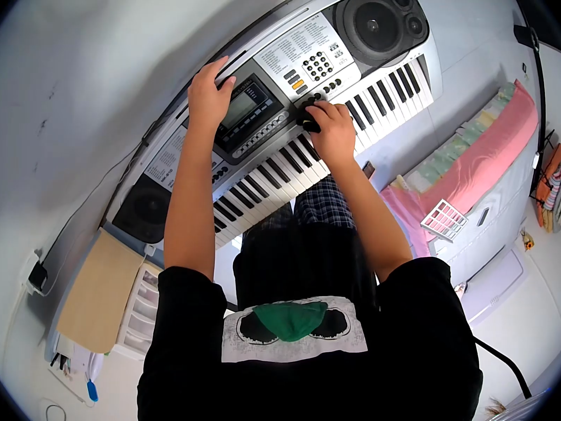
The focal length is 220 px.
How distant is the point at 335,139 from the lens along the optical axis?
0.335 metres

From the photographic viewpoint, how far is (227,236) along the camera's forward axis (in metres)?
0.627

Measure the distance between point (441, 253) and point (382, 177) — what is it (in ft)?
2.321

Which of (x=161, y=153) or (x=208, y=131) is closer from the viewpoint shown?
(x=208, y=131)

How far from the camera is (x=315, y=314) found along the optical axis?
0.783 ft

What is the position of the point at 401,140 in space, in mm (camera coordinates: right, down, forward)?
(771, -438, 1156)

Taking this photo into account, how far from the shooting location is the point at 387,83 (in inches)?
15.01

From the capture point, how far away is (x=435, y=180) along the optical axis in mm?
1042

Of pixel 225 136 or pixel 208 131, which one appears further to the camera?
pixel 225 136

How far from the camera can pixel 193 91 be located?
0.278m

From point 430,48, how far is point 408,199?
94.4 centimetres

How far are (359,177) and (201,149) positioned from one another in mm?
260

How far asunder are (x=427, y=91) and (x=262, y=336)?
62.3 centimetres

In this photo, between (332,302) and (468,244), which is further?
(468,244)

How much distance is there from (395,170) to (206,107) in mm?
1319

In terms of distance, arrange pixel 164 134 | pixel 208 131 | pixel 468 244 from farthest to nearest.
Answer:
pixel 468 244, pixel 164 134, pixel 208 131

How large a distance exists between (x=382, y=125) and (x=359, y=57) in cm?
19.0

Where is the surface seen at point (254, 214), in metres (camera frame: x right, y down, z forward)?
(-0.070, 0.011, 0.591)

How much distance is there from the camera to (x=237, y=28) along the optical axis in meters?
0.593

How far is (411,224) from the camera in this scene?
44.95 inches

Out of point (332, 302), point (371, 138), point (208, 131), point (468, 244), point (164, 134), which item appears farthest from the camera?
point (468, 244)

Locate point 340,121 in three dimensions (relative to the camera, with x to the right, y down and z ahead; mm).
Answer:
(102, -148, 330)

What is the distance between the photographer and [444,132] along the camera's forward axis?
1109mm
